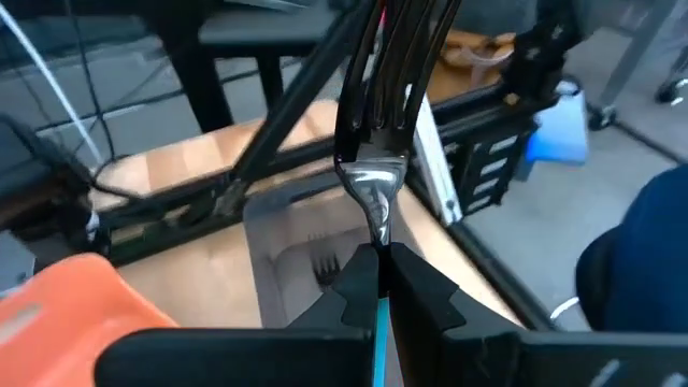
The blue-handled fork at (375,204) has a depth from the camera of 10.8 cm.
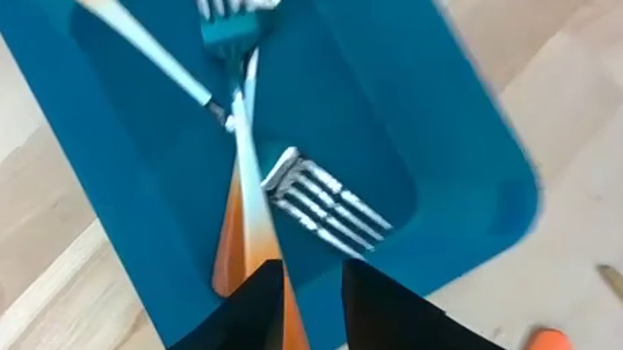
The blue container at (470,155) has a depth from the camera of 17.0 cm.
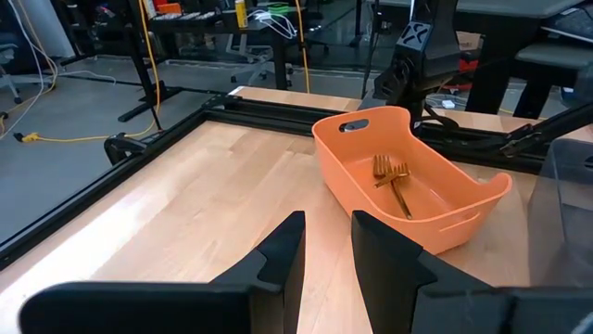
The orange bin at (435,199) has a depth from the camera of 37.2 cm.
